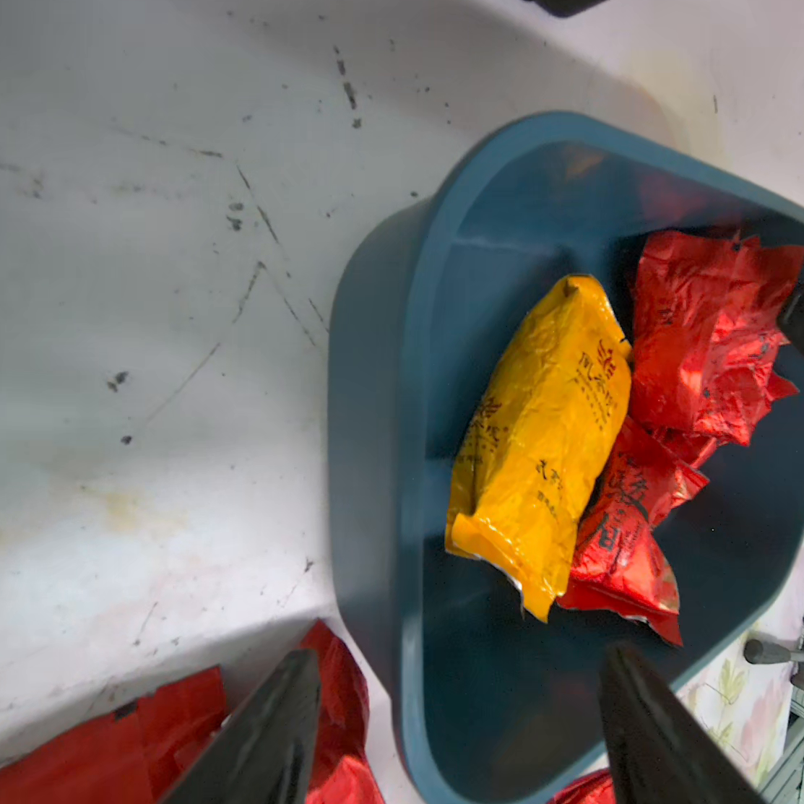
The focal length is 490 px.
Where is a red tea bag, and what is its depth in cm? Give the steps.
Pixel: (620, 571)
Opposite edges: (621, 614), (671, 453)
Size in pixels = √((671 − 621)² + (614 − 453)²) = 169 px
True size ≈ 6.8 cm
Distance from the camera = focal length × true size / size in pixels = 490 × 6.8 / 169 = 19.7 cm
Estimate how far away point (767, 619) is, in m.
0.43
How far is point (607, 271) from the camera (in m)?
0.22
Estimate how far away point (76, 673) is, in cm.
11.9
